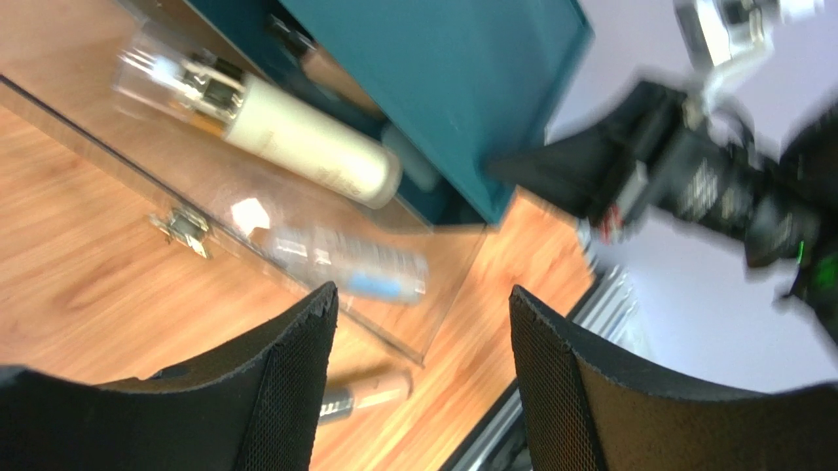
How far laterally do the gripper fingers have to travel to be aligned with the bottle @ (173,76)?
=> Best guess: 144 mm left.
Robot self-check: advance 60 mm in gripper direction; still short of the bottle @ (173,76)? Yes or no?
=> yes
